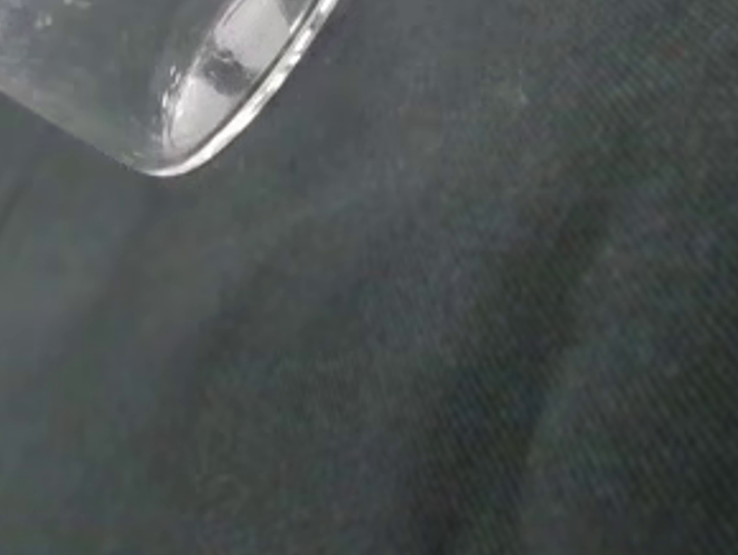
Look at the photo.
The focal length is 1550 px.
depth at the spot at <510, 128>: 6.3 inches
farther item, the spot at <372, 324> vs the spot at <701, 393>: the spot at <372, 324>
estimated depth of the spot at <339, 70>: 8.4 inches
